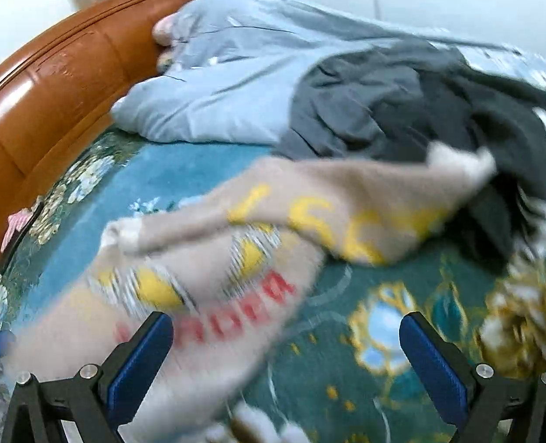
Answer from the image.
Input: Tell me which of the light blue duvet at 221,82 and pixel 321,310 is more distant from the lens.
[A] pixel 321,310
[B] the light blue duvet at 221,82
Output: [B]
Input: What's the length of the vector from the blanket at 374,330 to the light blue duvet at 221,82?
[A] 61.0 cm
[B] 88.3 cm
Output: [A]
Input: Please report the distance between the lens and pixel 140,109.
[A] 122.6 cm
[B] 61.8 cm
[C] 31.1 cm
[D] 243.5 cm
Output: [B]
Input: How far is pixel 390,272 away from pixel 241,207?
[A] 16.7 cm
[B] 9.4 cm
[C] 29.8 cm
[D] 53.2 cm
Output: [A]
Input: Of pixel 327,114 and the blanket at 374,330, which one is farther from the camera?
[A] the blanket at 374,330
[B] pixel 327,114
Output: [B]
